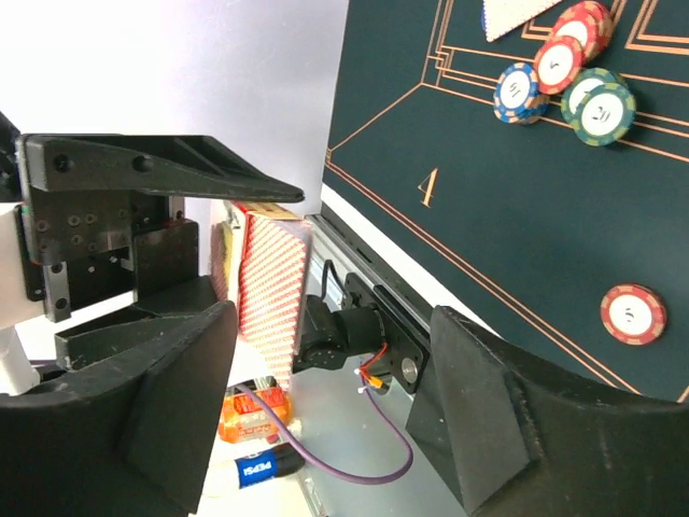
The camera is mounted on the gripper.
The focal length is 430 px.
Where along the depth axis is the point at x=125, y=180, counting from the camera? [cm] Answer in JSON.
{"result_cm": 19.8}
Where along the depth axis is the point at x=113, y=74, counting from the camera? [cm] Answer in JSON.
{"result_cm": 56.0}
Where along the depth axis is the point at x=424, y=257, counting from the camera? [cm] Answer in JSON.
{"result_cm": 49.1}
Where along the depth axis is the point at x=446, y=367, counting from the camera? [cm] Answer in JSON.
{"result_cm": 12.9}
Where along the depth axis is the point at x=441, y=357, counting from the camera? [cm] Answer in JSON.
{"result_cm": 13.5}
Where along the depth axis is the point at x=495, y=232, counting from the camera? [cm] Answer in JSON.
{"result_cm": 39.3}
